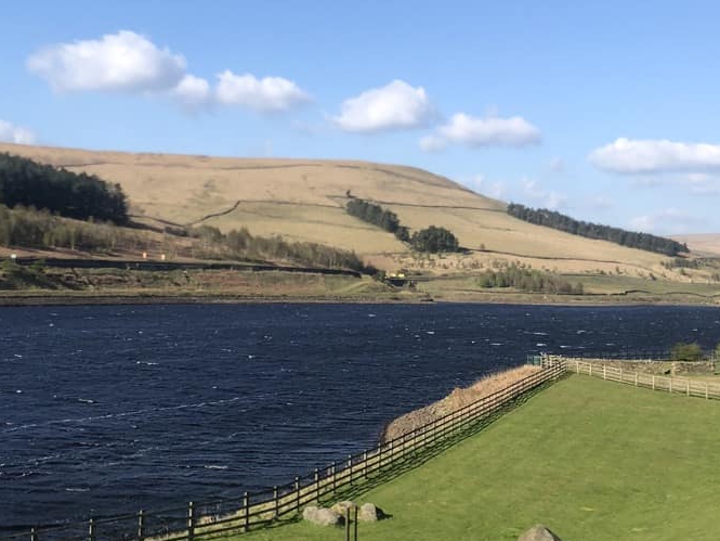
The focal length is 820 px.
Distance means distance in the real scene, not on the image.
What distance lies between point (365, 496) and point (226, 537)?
7.82 meters

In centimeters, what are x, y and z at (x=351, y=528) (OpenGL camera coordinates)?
(-38, -998, -3177)

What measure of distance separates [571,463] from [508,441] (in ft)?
15.9

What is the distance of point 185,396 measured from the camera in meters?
72.8

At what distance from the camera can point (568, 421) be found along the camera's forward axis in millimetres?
51865

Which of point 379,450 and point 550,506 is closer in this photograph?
point 550,506

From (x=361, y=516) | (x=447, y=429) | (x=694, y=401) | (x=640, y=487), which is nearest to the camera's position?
(x=361, y=516)

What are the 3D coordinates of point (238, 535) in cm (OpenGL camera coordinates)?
(-465, -1012, -3101)

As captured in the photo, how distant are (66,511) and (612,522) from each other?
82.8ft

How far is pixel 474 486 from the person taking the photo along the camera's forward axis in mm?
38067

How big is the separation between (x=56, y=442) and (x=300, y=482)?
65.5ft

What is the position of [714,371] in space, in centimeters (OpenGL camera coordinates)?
(3086, -897, -7561)

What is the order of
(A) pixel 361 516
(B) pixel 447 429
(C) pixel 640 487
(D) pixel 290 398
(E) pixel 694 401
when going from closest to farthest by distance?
1. (A) pixel 361 516
2. (C) pixel 640 487
3. (B) pixel 447 429
4. (E) pixel 694 401
5. (D) pixel 290 398

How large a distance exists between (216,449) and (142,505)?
1298cm

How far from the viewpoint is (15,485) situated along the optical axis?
4329 centimetres

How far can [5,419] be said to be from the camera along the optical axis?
59.7 metres

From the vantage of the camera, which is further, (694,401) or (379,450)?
(694,401)

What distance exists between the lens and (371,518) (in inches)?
1275

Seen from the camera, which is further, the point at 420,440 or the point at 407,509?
the point at 420,440

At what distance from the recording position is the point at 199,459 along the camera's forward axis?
51.2 m

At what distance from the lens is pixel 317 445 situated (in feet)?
186

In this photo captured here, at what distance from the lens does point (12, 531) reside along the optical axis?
3643 centimetres

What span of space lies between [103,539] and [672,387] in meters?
43.1
